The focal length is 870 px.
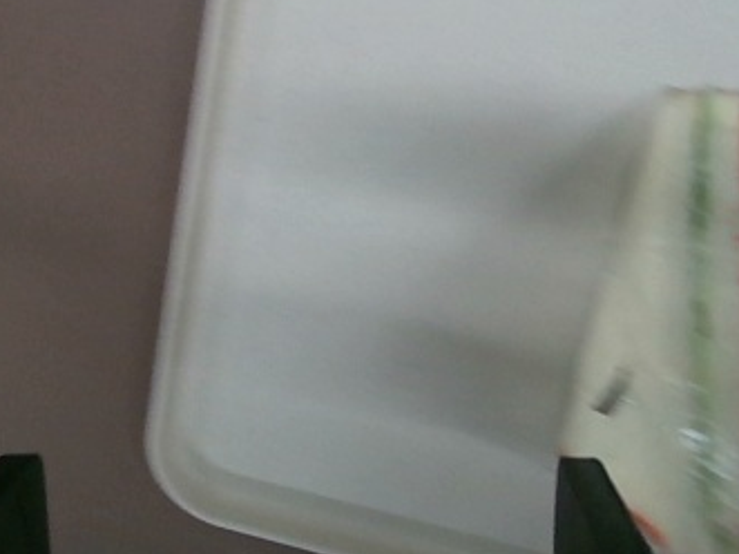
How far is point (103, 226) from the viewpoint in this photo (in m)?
0.331

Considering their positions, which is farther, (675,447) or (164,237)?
(164,237)

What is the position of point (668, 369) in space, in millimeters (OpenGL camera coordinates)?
(89, -27, -261)

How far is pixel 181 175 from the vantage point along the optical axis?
318mm

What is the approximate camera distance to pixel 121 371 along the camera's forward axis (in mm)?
353

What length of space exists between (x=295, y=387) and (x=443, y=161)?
0.107 metres

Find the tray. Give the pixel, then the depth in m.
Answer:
[389,199], 0.308 m

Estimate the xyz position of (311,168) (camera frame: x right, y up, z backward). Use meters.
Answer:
(-0.021, 0.039, -0.308)

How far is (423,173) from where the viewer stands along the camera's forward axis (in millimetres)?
303

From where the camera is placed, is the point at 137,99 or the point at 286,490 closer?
the point at 137,99

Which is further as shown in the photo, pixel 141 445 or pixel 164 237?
pixel 141 445

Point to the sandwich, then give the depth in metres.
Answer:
(722, 347), 0.249 metres

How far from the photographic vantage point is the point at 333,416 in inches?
13.53

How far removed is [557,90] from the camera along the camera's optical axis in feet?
0.939

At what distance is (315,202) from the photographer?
0.313m

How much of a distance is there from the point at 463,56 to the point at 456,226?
60 mm

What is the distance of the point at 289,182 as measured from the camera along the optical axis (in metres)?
0.311

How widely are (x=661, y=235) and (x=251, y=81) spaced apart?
14.6 cm

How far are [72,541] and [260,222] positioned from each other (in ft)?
0.574
